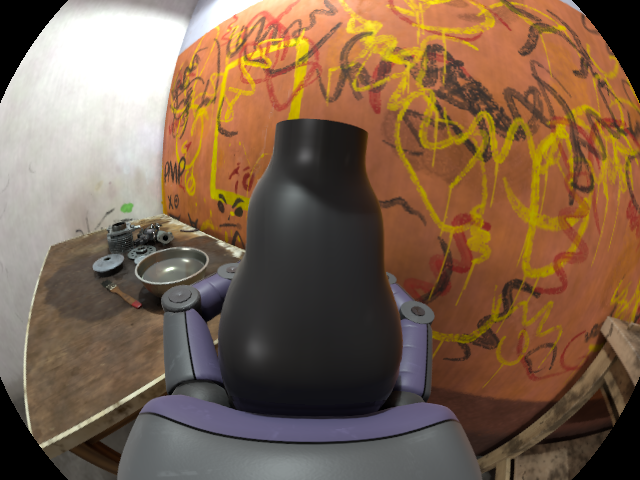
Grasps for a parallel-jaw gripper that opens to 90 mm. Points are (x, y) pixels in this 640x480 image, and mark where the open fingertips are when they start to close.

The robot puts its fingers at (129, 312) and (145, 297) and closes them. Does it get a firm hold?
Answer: No

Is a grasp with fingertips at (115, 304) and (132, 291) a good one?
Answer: Yes

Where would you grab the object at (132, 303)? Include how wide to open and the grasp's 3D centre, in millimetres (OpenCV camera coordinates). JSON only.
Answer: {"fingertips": [[112, 301], [128, 288]], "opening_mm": 60, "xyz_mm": [-464, 128, 318]}

